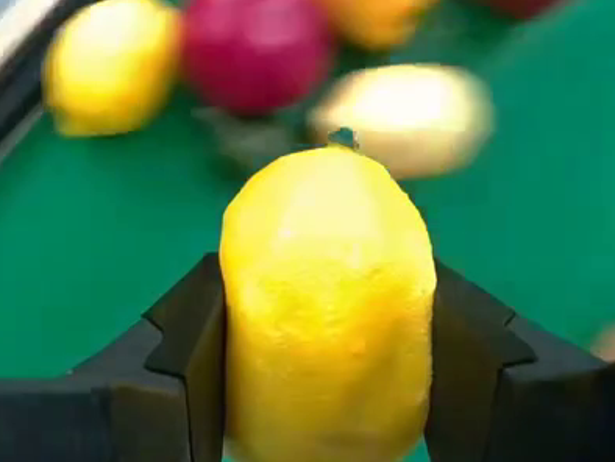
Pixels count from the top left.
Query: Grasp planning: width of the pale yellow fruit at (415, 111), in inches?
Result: My estimate is 1.9 inches.
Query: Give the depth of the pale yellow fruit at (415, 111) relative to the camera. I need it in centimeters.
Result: 22.0 centimeters, roughly.
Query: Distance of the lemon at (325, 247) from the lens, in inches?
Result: Somewhere near 3.2 inches.
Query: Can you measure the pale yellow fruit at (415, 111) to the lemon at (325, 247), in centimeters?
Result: Looks like 15.6 centimeters.
